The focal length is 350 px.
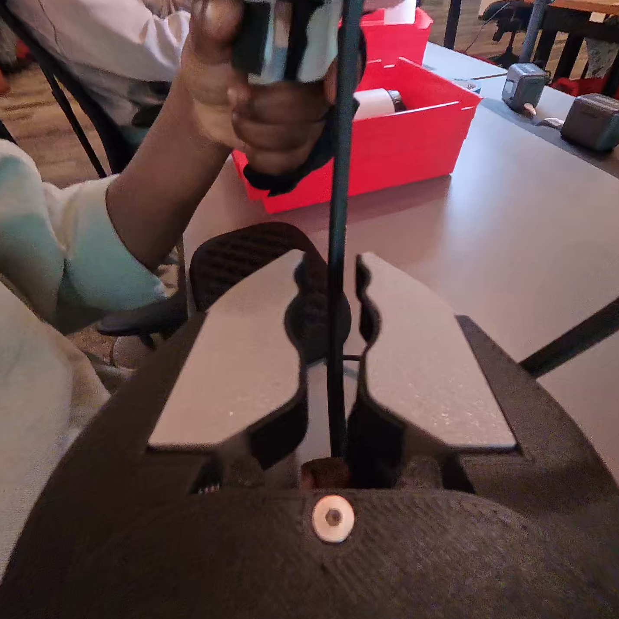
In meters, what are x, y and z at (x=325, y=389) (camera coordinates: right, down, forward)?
(0.014, 0.059, 0.272)

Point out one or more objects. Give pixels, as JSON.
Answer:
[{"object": "cable", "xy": [338, 176]}]

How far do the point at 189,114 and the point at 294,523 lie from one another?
25.4 cm

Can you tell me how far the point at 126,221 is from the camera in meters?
0.303

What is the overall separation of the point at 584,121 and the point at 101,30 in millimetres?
925

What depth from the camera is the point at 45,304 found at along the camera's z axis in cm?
31.6

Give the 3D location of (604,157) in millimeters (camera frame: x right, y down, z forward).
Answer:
(435, -224, 465)

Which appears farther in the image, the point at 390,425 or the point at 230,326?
the point at 230,326

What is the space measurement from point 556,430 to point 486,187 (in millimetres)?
455

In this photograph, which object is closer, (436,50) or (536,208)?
(536,208)

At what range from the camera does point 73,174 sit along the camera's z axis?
2164mm

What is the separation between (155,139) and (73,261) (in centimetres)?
13.5

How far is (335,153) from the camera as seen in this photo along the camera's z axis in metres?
0.104

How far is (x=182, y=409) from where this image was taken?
73 millimetres

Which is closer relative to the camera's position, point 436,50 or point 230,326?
point 230,326

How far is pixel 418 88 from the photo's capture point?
0.488 metres

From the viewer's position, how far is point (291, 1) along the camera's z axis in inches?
5.44

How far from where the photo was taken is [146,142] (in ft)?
0.877
